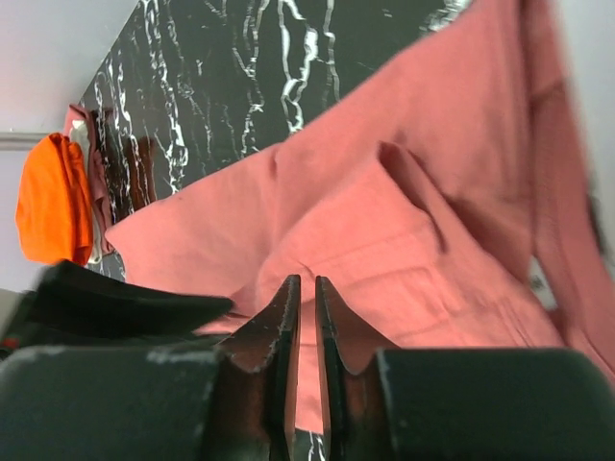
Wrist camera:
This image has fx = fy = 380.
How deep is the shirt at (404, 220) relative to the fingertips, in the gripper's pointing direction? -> 5.4 cm along the approach axis.
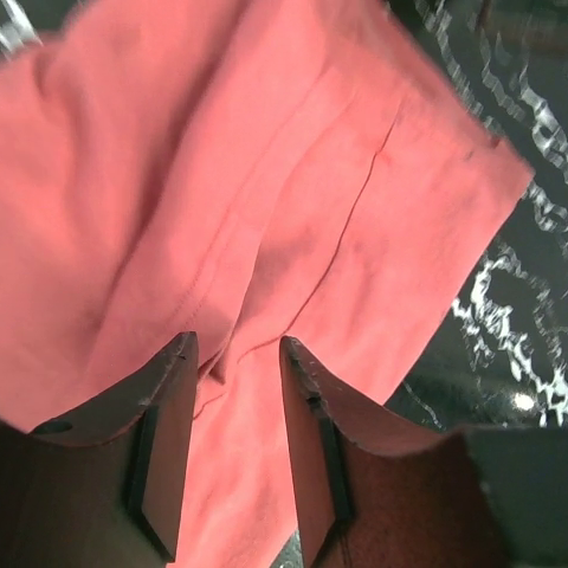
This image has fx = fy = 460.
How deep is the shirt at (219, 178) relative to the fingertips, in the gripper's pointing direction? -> 7.5 cm along the approach axis.
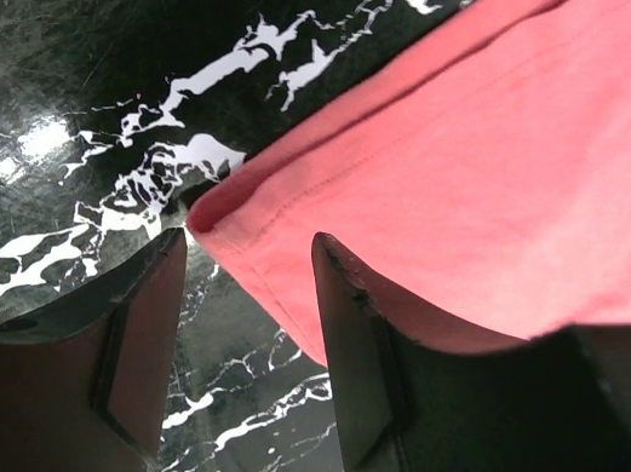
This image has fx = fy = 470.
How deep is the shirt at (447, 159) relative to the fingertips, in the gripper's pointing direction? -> 3.5 cm along the approach axis.
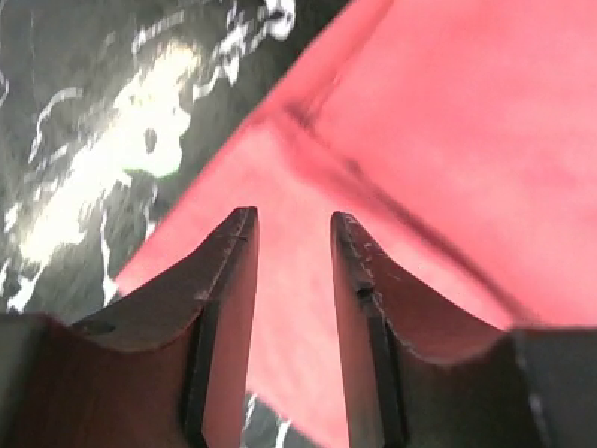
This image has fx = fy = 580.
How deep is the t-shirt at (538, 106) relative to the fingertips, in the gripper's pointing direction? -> 9.7 cm along the approach axis.
